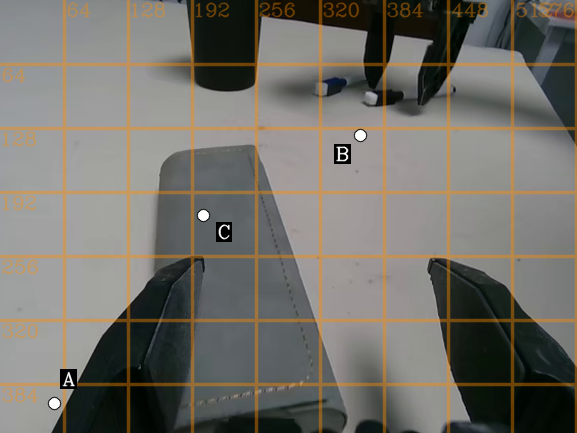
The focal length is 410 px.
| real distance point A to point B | 267 mm |
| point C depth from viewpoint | 180 mm |
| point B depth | 321 mm |
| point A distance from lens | 130 mm |
